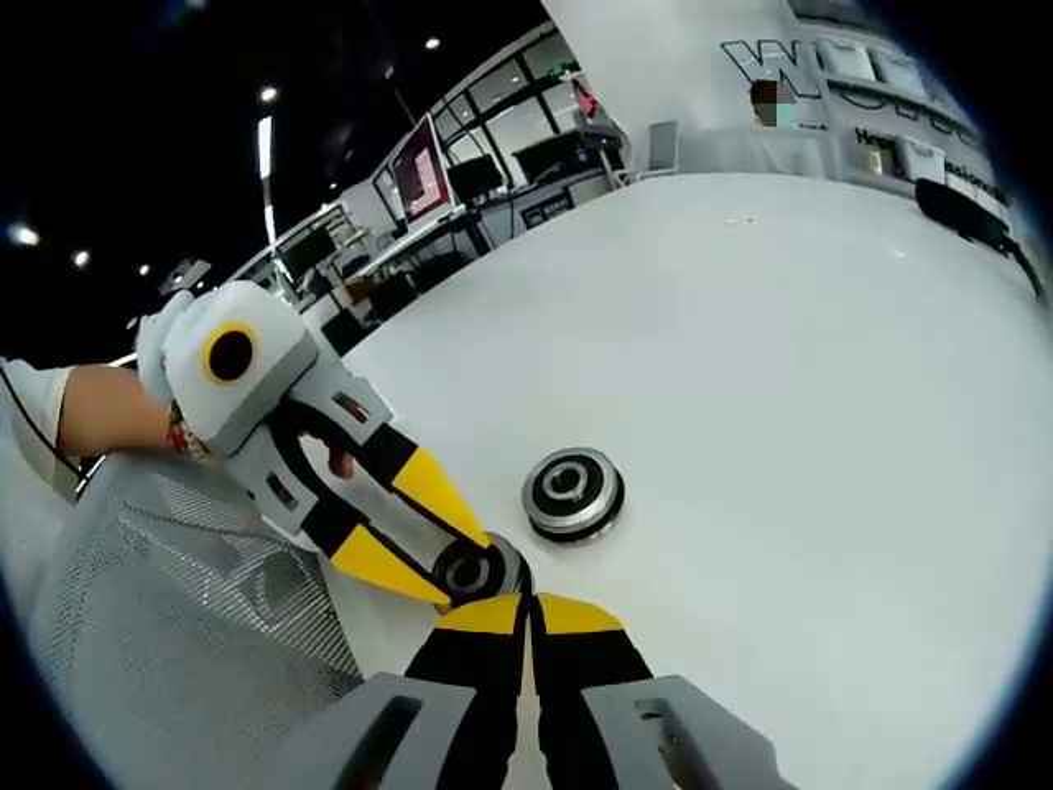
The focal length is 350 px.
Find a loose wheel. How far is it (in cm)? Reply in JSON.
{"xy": [573, 491], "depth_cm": 14.0}
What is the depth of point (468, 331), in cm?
36.3
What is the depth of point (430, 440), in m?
0.242
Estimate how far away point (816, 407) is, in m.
0.137
